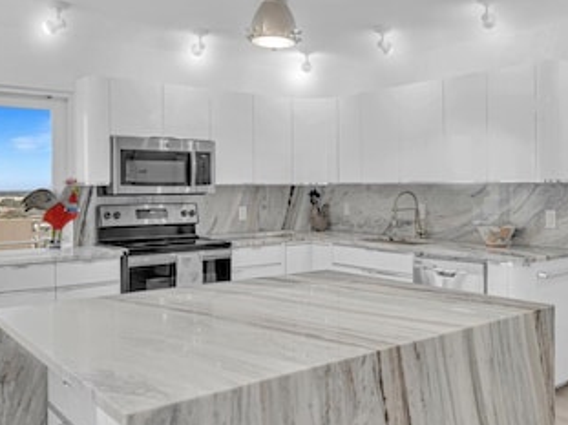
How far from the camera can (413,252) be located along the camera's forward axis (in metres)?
4.32

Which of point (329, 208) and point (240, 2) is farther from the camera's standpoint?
point (329, 208)

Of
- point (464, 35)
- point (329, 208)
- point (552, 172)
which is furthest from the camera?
point (329, 208)

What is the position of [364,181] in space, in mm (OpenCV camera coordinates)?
(692, -265, 5249)

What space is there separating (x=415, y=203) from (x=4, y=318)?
3.68 metres

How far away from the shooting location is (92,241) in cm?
495

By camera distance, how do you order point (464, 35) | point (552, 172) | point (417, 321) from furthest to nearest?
point (464, 35) → point (552, 172) → point (417, 321)

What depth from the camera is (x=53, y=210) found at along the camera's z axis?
4.62m

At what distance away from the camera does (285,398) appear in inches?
59.8

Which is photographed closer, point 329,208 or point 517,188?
point 517,188

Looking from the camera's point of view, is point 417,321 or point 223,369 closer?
point 223,369

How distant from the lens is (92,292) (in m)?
4.40

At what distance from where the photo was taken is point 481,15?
162 inches

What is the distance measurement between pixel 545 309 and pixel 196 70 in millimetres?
4037

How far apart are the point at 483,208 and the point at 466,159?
0.56 meters

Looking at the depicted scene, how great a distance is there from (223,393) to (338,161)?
4227 millimetres

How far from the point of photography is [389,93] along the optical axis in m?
4.98

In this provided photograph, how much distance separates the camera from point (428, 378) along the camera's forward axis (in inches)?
70.3

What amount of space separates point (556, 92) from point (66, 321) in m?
3.15

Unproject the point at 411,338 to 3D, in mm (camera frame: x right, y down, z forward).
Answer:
(373, 365, 1782)

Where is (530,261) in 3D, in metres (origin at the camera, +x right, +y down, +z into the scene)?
(1.51, 0.30, 3.66)

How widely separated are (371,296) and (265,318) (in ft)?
1.72

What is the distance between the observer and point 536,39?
423 cm
